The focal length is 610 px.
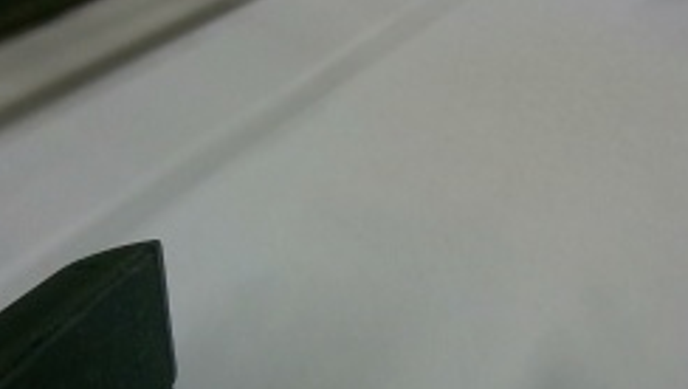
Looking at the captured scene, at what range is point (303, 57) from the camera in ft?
0.852

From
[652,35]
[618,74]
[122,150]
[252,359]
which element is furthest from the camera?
[652,35]

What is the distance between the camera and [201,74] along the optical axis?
0.815 ft

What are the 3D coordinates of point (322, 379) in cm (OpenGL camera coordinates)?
(-0.5, -4.9, -16.2)

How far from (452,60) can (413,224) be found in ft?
0.316

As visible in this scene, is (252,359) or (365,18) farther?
(365,18)

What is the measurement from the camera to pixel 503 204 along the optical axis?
0.683ft

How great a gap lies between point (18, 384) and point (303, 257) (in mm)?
130

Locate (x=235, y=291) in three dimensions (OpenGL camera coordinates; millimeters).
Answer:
(-31, -28, -180)

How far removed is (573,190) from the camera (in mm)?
214

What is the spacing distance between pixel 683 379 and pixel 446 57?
0.526 feet

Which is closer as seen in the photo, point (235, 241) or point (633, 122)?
point (235, 241)

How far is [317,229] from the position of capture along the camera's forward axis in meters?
0.197

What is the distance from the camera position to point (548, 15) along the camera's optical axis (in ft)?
0.966

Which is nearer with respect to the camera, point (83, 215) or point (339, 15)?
point (83, 215)

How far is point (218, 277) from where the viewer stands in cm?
18.3

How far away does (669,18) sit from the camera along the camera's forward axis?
300 millimetres

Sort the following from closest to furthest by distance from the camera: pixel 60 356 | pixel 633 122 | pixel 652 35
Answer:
pixel 60 356
pixel 633 122
pixel 652 35

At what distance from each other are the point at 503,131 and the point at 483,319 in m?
0.087

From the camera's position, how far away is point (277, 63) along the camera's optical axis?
25.6 centimetres

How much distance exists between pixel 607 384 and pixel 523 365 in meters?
0.025

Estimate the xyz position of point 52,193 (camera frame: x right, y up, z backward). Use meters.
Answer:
(-0.090, 0.000, -0.203)

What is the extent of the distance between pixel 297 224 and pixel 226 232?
0.86 inches
